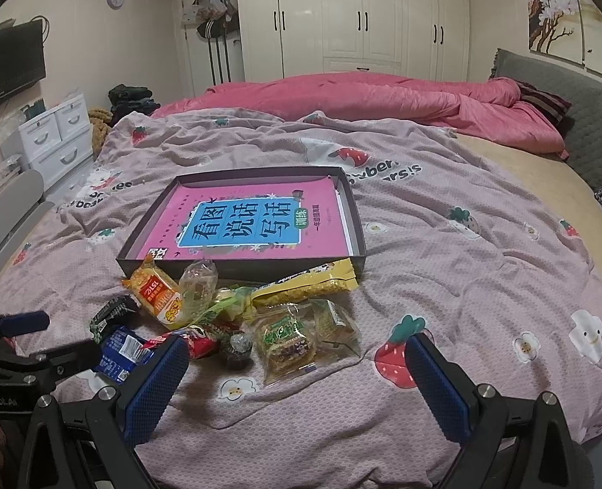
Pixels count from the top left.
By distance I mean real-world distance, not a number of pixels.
What's the spatial distance between the spot at (467, 69) and the spot at (317, 73)?
Answer: about 167.6 cm
Which one is closer up, the spot at (73, 245) or the spot at (222, 454)?
Answer: the spot at (222, 454)
Depth of the spot at (317, 73) from the viewer?
Answer: about 221.9 cm
What distance separates the spot at (339, 409) from the spot at (296, 138)?
Answer: about 49.9 cm
What's the range from the camera to the spot at (206, 397)?
Answer: about 18.1 cm
Estimate the camera's range to the spot at (467, 69).
Answer: about 193.1 cm
If I'm looking through this camera, how far away is the spot at (296, 138)?
Answer: about 52.3 cm
I'd like the distance from the camera to the spot at (339, 409).
Answer: about 16.8 cm
